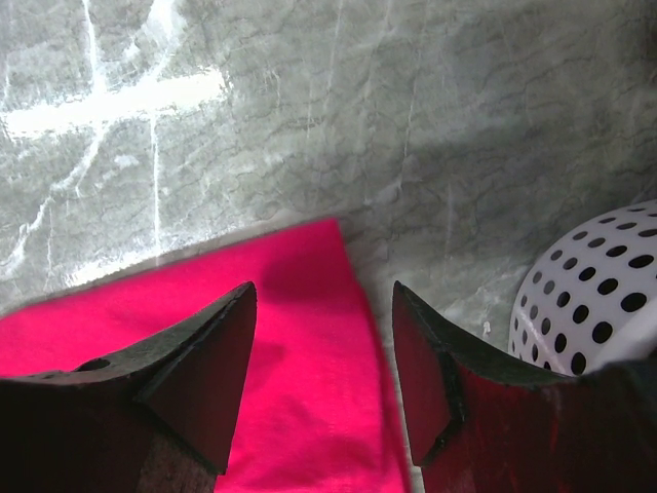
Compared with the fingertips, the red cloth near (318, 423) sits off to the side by 0.4 centimetres to the left.
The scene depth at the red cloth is 20.3 centimetres.
